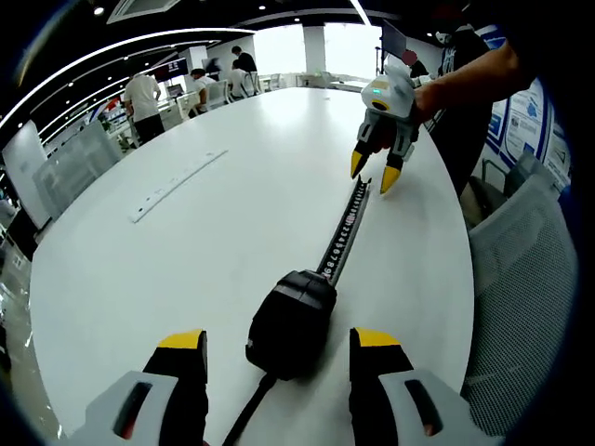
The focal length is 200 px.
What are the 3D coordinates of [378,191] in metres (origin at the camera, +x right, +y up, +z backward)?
(0.162, 0.077, -0.316)

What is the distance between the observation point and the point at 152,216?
1.016 ft

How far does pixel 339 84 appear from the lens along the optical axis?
7.453 ft

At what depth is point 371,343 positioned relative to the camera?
8.3cm

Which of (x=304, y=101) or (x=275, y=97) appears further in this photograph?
(x=275, y=97)

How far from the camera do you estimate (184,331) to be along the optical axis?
0.177 m

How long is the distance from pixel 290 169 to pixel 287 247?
19.2cm

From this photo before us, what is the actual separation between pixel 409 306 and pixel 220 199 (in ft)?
1.058

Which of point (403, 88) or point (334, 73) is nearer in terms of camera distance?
point (403, 88)

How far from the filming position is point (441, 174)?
1.214ft

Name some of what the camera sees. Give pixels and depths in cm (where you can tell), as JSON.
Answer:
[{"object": "power strip", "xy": [178, 184], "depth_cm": 37.6}, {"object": "black tape measure", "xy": [290, 321], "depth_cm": 11.3}, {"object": "white table", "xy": [187, 269], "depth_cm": 23.1}, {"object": "mesh chair", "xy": [521, 308]}, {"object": "blade", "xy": [343, 237], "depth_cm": 25.1}]

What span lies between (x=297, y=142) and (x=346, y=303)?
1.359 feet

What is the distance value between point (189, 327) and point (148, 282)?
0.098m

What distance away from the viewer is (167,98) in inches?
97.78

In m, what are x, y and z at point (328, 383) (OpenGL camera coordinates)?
(0.038, -0.135, -0.140)

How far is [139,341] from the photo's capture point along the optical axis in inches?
6.38

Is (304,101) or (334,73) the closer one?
(304,101)

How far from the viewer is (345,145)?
0.451m
